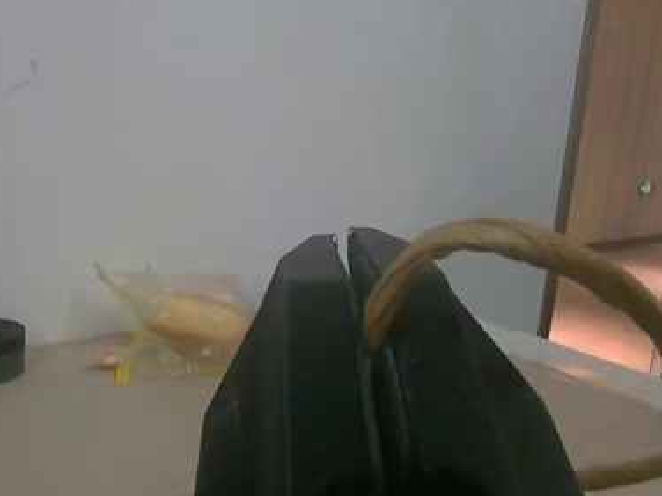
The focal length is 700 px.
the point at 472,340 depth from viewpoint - 7 cm
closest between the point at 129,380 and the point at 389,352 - The point at 389,352
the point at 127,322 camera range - 66 cm
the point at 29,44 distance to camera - 55 cm
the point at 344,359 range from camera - 6 cm
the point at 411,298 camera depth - 7 cm
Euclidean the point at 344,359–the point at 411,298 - 1 cm
